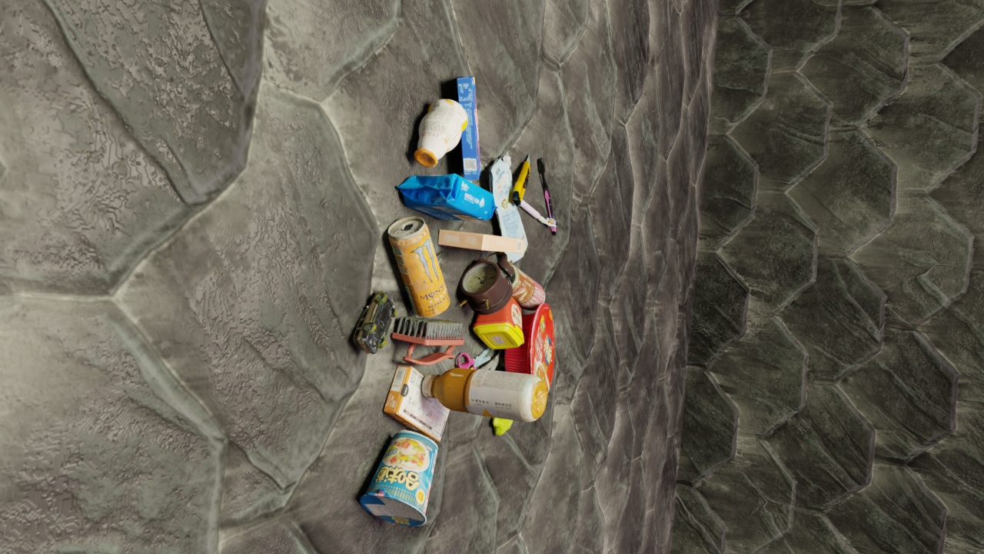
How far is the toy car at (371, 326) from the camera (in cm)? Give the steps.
Opposite edges: (388, 294), (363, 350)
True span ≈ 8.5 cm
Span in the image = √((388 − 363)² + (350 − 294)²) = 61 px
Focal length ≈ 710 px
Distance = focal length × true span ÷ span in the image = 710 × 8.5 ÷ 61 = 98.9 cm
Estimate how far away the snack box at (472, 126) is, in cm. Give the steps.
Opposite edges: (465, 76), (473, 180)
True span ≈ 16.7 cm
Span in the image = √((473 − 465)² + (180 − 76)²) = 104 px
Distance = focal length × true span ÷ span in the image = 710 × 16.7 ÷ 104 = 114.0 cm
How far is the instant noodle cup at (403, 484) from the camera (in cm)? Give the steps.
Opposite edges: (410, 431), (390, 522)
True span ≈ 13.4 cm
Span in the image = √((410 − 390)² + (522 − 431)²) = 93 px
Distance = focal length × true span ÷ span in the image = 710 × 13.4 ÷ 93 = 102.3 cm
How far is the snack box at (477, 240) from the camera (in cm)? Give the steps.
Opposite edges: (438, 236), (526, 248)
True span ≈ 14.8 cm
Span in the image = √((526 − 438)² + (248 − 236)²) = 89 px
Distance = focal length × true span ÷ span in the image = 710 × 14.8 ÷ 89 = 118.1 cm
